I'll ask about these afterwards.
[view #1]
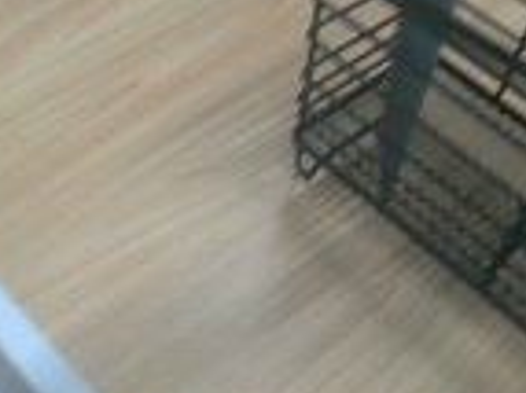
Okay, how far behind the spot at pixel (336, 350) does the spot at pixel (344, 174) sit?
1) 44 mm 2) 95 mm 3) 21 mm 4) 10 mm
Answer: 1
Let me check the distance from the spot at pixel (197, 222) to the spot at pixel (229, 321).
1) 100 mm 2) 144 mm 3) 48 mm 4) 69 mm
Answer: 3
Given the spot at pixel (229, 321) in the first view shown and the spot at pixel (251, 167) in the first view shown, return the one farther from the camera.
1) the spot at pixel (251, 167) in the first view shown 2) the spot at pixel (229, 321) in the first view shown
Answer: 1
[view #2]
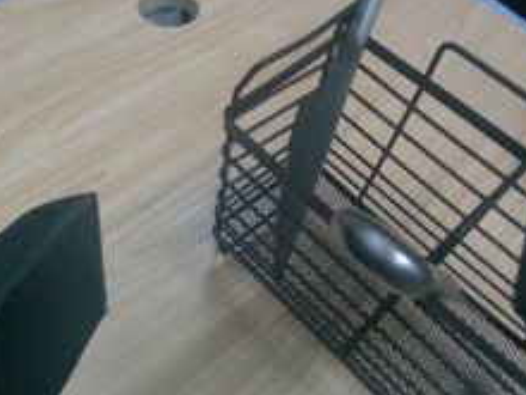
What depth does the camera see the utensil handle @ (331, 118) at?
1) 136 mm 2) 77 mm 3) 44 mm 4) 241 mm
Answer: 4
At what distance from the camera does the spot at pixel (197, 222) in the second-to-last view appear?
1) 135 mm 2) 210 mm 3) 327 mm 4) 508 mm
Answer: 3
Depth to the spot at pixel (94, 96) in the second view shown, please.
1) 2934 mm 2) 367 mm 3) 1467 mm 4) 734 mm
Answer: 2
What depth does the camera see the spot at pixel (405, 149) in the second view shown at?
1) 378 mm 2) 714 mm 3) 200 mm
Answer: 1
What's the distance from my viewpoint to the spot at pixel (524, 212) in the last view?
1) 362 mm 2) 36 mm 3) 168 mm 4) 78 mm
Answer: 1
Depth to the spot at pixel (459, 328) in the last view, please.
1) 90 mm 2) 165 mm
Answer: 2
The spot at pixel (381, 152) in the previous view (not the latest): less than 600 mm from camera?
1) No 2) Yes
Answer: 2
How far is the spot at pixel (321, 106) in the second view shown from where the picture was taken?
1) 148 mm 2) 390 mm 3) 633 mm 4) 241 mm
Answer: 4
